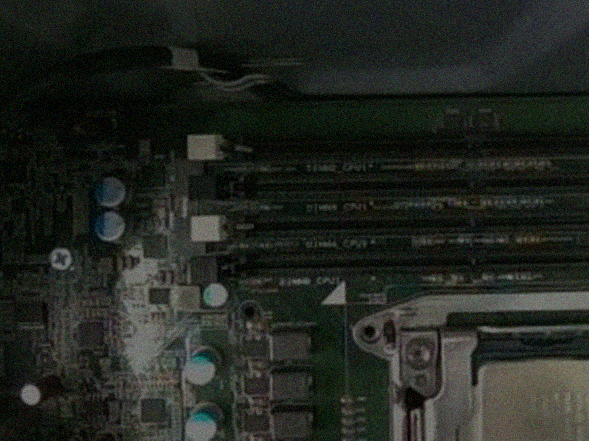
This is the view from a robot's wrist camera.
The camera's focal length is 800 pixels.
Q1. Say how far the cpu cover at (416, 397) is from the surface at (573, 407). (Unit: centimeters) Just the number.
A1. 4.1

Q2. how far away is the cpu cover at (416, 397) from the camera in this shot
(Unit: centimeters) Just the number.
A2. 21.0

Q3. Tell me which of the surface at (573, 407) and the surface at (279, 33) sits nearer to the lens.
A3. surface at (279, 33)

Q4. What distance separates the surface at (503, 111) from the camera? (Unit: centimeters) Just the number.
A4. 21.0

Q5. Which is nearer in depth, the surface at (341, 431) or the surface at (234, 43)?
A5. surface at (234, 43)

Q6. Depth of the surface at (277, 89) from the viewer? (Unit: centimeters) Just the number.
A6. 21.0

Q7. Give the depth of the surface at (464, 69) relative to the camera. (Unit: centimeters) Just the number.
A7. 18.1

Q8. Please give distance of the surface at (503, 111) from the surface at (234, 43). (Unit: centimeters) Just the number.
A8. 8.2

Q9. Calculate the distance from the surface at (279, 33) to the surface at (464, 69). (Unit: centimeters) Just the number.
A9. 5.1

